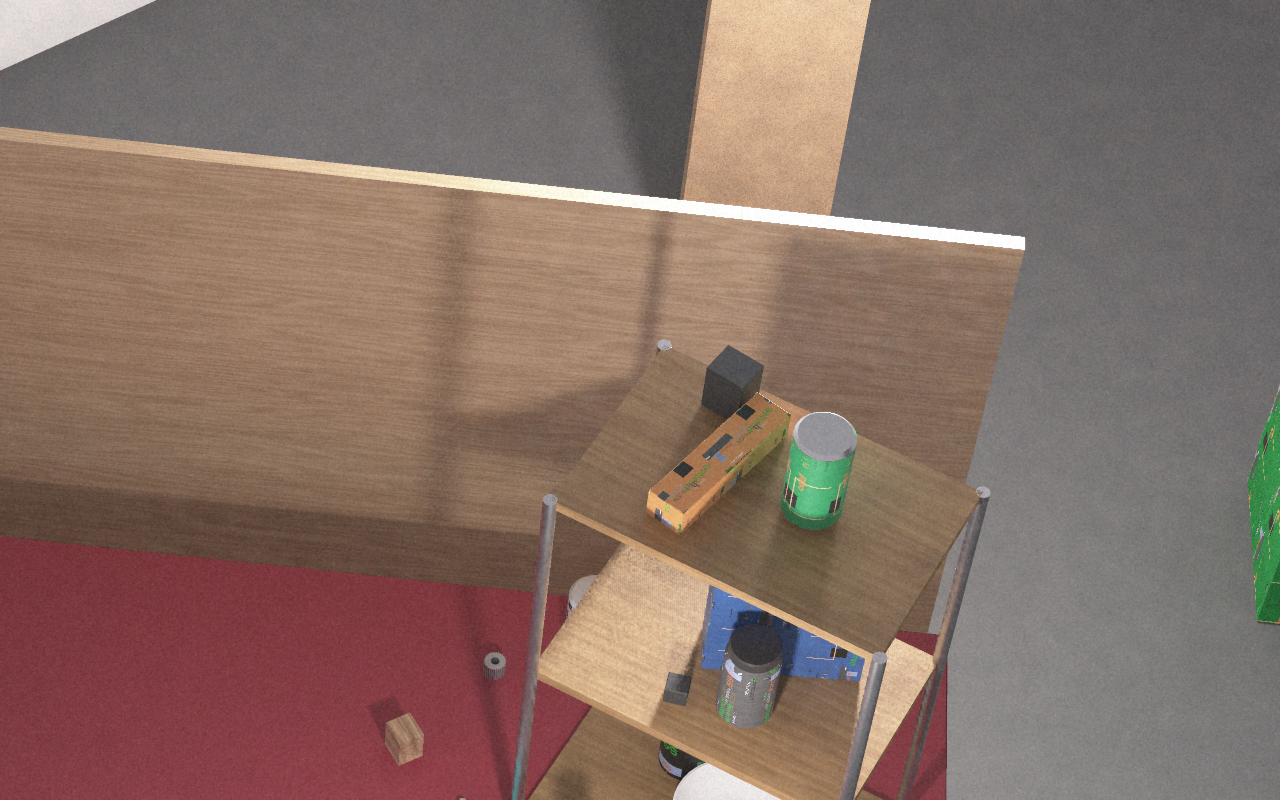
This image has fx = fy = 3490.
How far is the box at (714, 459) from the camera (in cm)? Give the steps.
Physical size ≈ 5.6 cm
Edge pixels: (700, 444), (736, 482)
Size in the image = √((736 − 700)² + (482 − 444)²) = 52 px
Distance from the camera = focal length × physical size / size in the image = 3490 × 5.6 / 52 = 375.8 cm
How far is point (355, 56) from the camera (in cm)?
610.8
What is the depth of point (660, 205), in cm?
409.1
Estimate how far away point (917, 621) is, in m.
4.651
